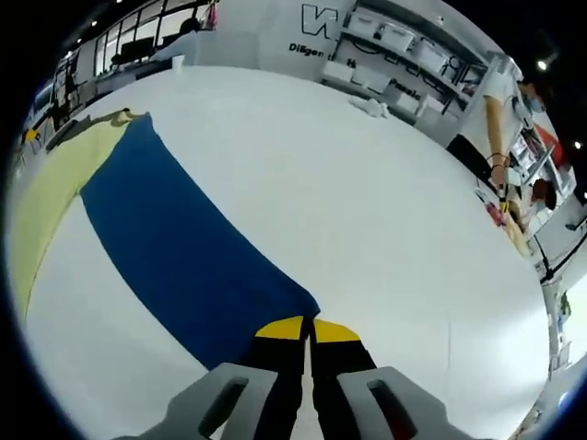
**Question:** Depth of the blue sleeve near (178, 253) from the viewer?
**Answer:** about 13 centimetres

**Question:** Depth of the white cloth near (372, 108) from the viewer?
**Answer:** about 55 centimetres

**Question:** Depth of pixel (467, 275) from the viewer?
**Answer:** about 20 centimetres

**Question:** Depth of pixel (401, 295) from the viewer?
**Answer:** about 16 centimetres

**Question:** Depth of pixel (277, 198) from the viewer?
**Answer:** about 20 centimetres

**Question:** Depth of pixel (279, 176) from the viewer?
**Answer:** about 23 centimetres

